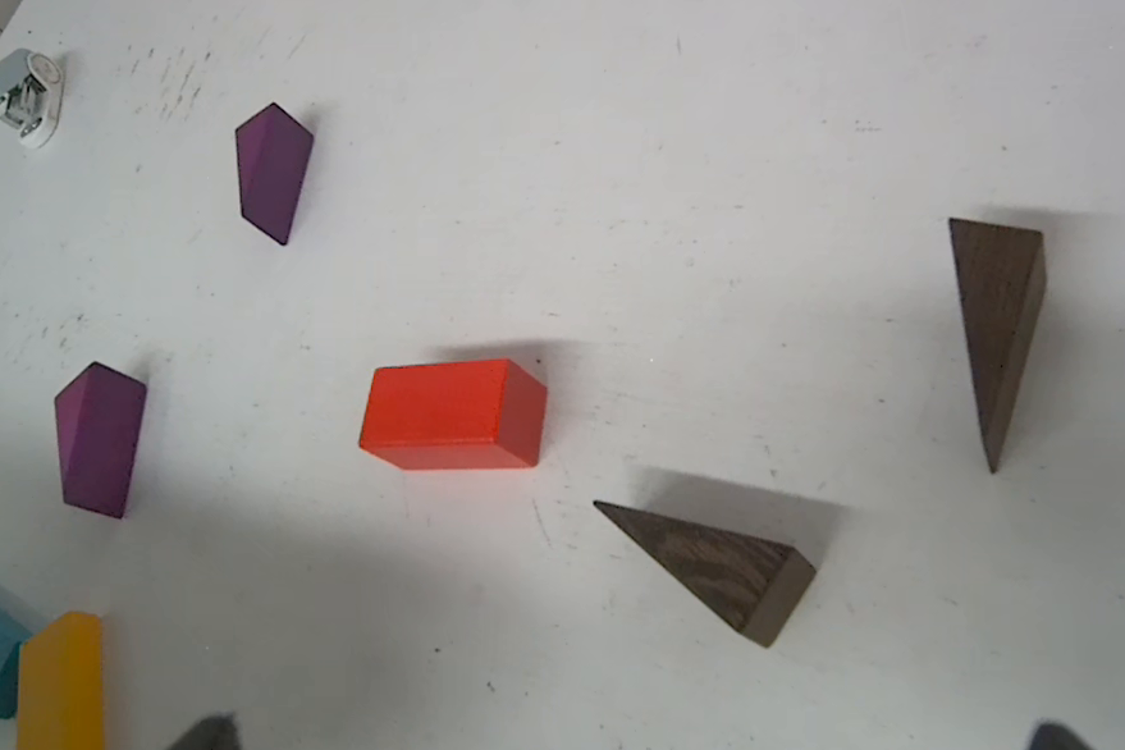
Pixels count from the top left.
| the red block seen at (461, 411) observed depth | 29.9 cm. |
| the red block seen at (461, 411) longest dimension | 6.6 cm. |
